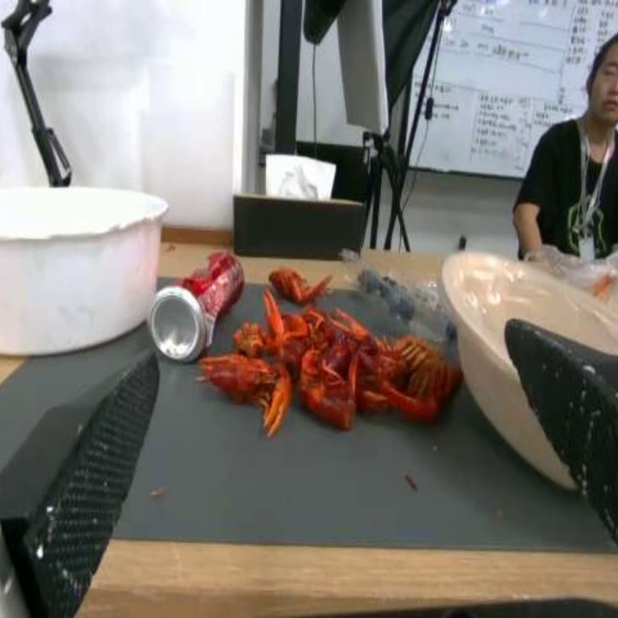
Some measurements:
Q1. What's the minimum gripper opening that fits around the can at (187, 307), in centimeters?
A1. 5 centimetres

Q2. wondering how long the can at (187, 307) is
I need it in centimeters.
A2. 12 centimetres

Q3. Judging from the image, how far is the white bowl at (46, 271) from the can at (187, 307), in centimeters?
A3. 12 centimetres

